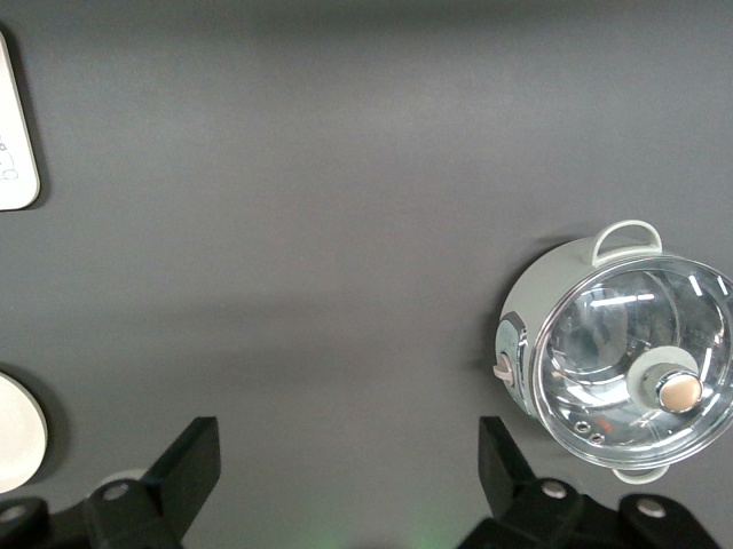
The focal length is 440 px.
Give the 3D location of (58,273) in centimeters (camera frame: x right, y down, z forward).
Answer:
(-40.8, -0.3, 57.7)

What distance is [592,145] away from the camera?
54.4cm

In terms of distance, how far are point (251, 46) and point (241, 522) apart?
66.0cm

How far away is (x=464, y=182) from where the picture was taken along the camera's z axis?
0.553 meters

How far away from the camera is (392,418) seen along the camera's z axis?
2.049 feet

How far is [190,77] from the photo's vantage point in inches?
20.67

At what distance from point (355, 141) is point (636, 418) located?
0.464m

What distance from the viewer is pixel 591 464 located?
644 mm

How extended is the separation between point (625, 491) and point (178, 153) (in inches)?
30.99

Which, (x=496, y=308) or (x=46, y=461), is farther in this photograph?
(x=46, y=461)

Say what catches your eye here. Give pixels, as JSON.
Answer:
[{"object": "glass lid", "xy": [636, 361]}]

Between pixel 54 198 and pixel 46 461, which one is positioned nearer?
pixel 54 198

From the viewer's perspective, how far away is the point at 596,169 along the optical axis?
1.806 ft

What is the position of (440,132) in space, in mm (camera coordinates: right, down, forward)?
(86, -176, 540)

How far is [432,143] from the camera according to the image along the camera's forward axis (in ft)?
1.780

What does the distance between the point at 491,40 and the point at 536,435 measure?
1.733ft

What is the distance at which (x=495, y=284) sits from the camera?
0.582 metres

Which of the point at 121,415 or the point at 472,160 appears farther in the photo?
the point at 121,415
